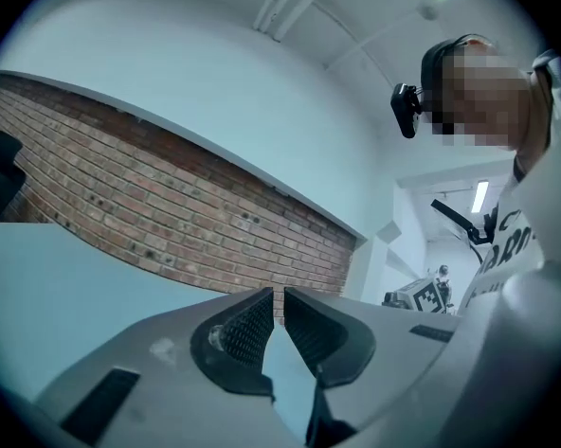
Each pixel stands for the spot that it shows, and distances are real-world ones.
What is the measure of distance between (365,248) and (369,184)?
0.63 meters

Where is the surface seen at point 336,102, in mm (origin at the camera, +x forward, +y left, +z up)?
(1061, -548, 1147)

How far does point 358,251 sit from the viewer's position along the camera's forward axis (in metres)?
1.27

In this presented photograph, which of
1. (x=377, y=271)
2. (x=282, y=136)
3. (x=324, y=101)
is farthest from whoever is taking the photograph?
(x=377, y=271)

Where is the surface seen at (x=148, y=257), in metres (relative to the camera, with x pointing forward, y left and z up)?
(0.507, 0.604, -0.159)

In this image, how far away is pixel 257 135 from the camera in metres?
0.66

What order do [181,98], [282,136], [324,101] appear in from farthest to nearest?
[324,101]
[282,136]
[181,98]

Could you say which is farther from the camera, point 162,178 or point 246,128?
point 246,128

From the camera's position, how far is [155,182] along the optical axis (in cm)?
52.4

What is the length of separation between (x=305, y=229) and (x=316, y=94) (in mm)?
1118

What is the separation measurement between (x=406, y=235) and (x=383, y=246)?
3.817ft

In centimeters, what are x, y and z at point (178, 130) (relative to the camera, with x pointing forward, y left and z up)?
(49.4, 46.5, 42.9)

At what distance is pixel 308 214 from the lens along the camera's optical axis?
101.4 cm

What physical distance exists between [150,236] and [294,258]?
82.4 cm

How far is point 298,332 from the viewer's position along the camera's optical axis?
8.9 cm

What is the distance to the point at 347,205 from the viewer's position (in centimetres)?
104.7

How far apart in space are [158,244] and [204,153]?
50.5 cm

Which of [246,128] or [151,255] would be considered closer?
[151,255]

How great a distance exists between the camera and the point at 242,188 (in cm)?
75.8

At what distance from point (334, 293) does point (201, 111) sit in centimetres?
156.4

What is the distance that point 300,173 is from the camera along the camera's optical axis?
0.81 metres

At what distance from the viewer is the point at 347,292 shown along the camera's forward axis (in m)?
1.21

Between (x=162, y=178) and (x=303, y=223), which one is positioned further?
(x=303, y=223)
